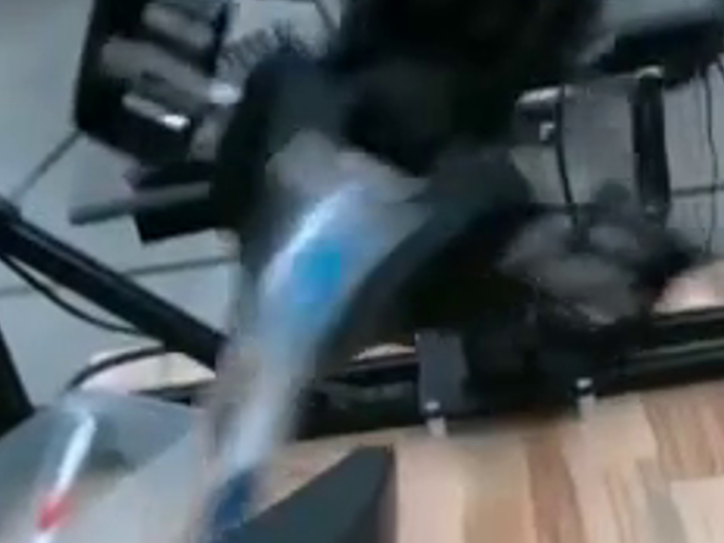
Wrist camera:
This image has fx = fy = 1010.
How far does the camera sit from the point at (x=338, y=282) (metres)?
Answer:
0.25 m
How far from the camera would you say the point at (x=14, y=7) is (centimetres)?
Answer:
549 cm
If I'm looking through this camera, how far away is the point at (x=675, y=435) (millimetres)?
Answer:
663 mm
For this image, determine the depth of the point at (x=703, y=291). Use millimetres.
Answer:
799 mm
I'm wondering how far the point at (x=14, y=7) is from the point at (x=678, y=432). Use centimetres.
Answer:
540 cm
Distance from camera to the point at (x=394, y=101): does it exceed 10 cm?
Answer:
Yes
